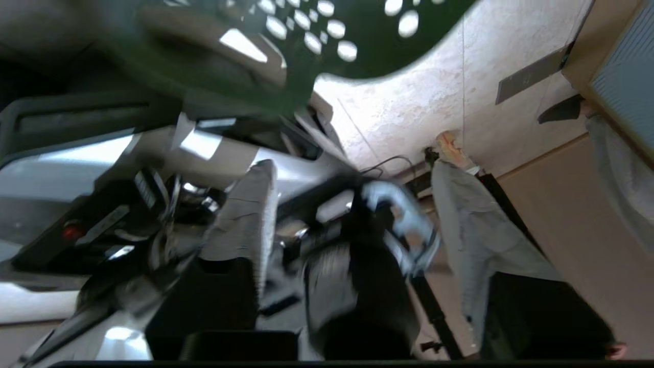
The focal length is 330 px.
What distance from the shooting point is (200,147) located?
39.6 cm

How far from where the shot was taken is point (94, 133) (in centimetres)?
34.2

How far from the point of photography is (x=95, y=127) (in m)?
0.343

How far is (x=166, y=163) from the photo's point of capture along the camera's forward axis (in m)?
0.396

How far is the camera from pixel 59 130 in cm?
33.3

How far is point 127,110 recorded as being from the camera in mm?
357
